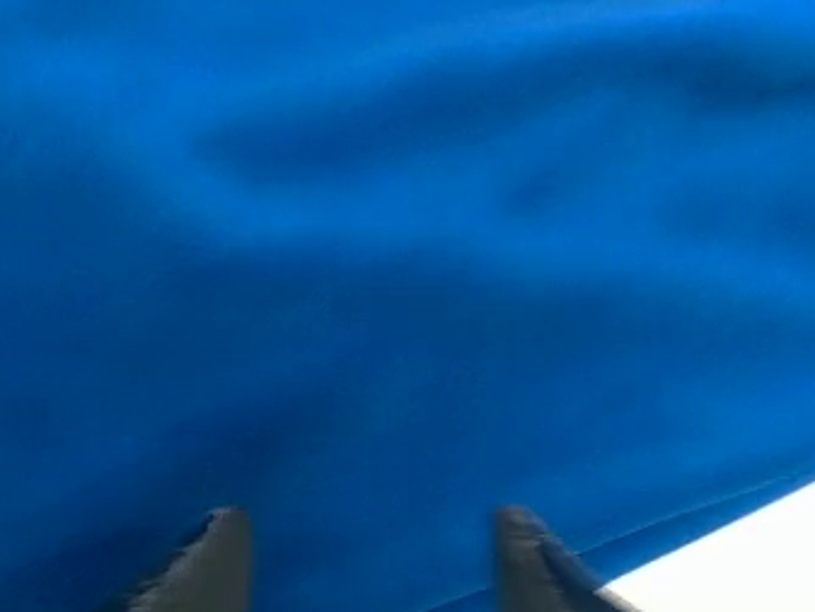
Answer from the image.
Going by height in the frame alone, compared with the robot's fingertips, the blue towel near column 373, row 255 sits higher.
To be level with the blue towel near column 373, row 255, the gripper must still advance 2.5 inches.
